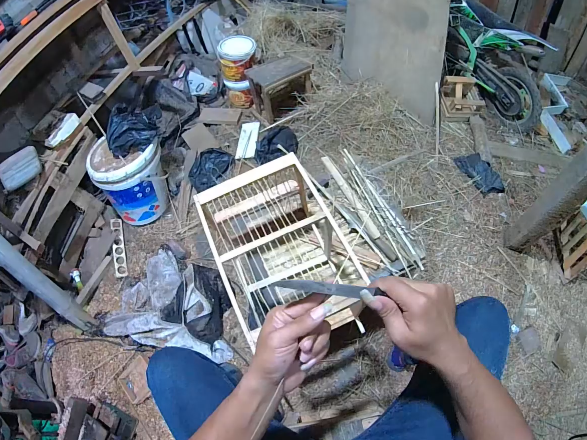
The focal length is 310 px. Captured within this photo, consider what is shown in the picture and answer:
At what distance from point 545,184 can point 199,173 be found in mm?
1651

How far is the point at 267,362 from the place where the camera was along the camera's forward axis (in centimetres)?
31.4

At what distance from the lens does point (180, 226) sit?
1.235 m

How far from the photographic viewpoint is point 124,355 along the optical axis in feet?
2.991

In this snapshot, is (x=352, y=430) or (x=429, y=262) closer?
(x=352, y=430)

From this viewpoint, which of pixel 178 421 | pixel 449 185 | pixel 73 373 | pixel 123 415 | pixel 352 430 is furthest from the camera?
pixel 449 185

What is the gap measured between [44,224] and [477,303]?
1365 millimetres

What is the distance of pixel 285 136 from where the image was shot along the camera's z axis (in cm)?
132.2

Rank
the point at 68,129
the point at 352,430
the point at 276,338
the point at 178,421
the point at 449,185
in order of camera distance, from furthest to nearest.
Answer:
1. the point at 449,185
2. the point at 68,129
3. the point at 352,430
4. the point at 178,421
5. the point at 276,338

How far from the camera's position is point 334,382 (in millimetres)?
879

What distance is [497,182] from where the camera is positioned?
111.9cm

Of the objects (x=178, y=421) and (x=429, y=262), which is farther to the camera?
(x=429, y=262)

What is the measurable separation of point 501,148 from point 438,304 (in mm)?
1380

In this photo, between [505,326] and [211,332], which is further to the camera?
[211,332]

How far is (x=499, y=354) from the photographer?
418 millimetres

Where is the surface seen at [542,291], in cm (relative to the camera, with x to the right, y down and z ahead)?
(97.3, 25.6, 88.7)

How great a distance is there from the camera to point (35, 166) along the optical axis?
31.33 inches

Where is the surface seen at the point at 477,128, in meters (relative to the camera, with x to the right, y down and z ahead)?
(0.921, -0.471, 1.305)

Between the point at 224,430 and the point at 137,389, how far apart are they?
2.546 feet

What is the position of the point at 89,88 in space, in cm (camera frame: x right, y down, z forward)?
(-89.3, -60.0, 106.0)

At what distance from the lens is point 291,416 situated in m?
0.827

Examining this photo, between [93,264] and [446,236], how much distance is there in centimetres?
147.6

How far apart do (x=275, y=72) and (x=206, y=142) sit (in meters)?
0.462
